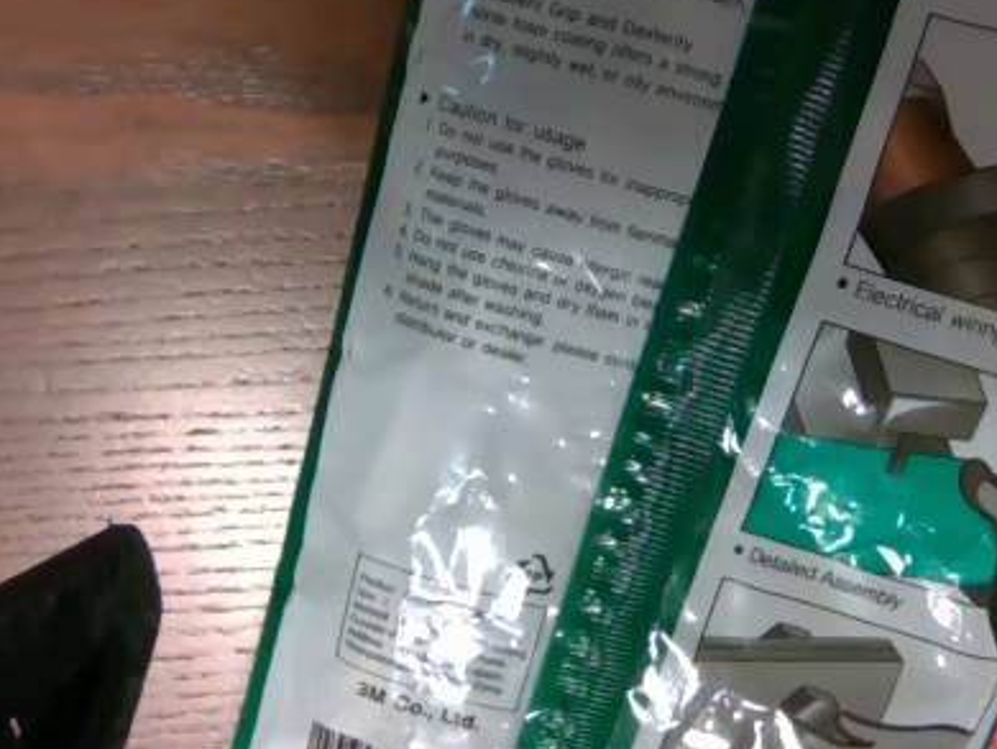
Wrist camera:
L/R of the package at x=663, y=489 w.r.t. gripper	Right.
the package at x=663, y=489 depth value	5 in.
